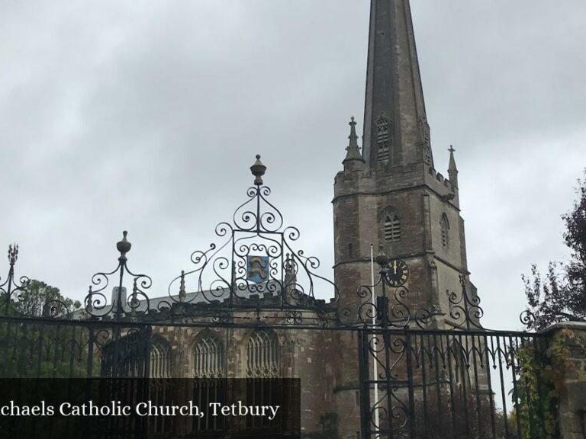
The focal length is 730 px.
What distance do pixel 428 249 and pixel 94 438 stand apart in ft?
117

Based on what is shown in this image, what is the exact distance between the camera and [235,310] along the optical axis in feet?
30.0

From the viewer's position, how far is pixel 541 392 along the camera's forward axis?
9.11 meters

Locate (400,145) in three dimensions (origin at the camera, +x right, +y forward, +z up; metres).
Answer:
(6.93, 46.68, 4.77)

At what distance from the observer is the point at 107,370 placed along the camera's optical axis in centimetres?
980

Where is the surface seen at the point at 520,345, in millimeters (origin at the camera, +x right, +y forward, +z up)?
(2905, 9217, -1611)

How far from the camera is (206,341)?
4132 centimetres

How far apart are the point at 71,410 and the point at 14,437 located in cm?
88

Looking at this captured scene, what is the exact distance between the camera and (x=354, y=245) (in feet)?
146

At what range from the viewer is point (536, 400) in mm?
9116

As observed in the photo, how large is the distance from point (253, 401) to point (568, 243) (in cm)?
2021

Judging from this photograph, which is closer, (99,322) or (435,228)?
(99,322)

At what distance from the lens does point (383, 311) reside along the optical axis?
8695mm

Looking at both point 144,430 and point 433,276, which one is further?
point 433,276

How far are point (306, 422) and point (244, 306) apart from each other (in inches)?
1299

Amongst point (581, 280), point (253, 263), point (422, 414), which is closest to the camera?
point (253, 263)

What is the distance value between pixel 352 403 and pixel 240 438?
328 inches

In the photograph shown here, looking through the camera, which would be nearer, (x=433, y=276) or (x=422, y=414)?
(x=422, y=414)

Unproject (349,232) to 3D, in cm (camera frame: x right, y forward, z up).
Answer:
(349, 4483, -82)

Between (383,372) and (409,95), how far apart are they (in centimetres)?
2137

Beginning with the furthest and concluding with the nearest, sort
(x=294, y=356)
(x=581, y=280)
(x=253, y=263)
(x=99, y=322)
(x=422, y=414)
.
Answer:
(x=294, y=356) → (x=422, y=414) → (x=581, y=280) → (x=253, y=263) → (x=99, y=322)

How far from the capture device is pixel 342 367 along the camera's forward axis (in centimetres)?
4207

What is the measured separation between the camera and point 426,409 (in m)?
8.33
